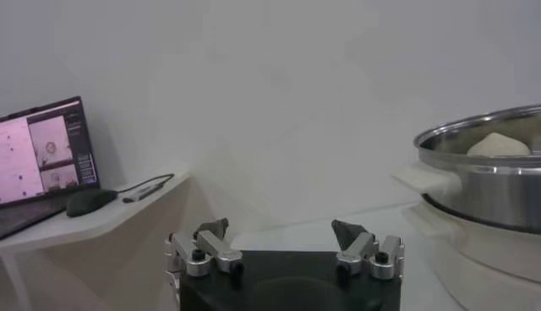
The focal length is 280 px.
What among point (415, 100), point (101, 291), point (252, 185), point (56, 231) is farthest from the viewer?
point (101, 291)

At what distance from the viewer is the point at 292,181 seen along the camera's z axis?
2.386ft

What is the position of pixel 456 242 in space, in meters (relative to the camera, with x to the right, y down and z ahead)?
(0.220, 0.102, 0.328)

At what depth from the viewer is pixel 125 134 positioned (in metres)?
0.766

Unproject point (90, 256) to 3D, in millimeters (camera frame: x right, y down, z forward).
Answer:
(-568, 311, 860)

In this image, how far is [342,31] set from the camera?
64.1 cm

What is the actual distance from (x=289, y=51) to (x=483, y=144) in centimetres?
44.1

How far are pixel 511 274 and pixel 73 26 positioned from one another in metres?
1.006

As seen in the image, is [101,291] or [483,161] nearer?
[483,161]

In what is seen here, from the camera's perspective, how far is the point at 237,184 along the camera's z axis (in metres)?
0.750

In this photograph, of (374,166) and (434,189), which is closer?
(434,189)

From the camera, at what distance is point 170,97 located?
2.391 ft

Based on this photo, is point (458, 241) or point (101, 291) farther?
point (101, 291)

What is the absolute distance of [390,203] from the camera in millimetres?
701

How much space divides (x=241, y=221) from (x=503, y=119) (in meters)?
0.610

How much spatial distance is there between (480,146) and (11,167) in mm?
1083

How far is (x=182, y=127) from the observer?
739mm

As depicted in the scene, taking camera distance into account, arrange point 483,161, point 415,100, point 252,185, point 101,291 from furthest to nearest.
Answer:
1. point 101,291
2. point 252,185
3. point 415,100
4. point 483,161

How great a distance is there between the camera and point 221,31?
67.8 cm

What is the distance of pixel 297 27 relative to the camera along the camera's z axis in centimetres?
65.3

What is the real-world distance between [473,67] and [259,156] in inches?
21.11

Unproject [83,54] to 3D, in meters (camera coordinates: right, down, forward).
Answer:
(-0.506, -0.274, 0.739)

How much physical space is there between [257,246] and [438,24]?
656mm
